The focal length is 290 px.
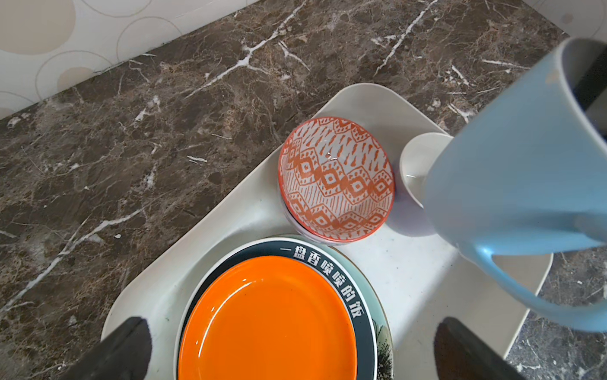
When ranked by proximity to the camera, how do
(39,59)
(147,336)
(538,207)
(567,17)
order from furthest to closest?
(567,17), (39,59), (538,207), (147,336)

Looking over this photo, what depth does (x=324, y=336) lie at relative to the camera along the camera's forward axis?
0.274 meters

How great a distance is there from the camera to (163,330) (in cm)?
29.4

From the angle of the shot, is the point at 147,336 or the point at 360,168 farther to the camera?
the point at 360,168

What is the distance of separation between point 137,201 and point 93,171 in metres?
0.070

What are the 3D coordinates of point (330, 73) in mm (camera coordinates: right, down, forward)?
(39, -164, 428)

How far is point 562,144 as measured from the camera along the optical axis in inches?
4.54

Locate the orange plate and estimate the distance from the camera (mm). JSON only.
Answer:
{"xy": [267, 344], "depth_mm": 268}

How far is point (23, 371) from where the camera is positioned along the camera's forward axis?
276 millimetres

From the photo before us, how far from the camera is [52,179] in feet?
1.103

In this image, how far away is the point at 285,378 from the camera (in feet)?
0.862

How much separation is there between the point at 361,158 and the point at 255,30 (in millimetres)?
279

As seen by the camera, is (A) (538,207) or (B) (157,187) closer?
(A) (538,207)

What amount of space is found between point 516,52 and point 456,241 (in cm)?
45.8

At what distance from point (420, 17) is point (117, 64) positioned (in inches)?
19.32

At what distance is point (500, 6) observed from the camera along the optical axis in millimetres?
513

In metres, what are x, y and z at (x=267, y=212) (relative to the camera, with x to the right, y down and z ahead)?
(-0.043, 0.023, 0.345)

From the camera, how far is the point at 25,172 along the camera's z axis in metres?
0.336
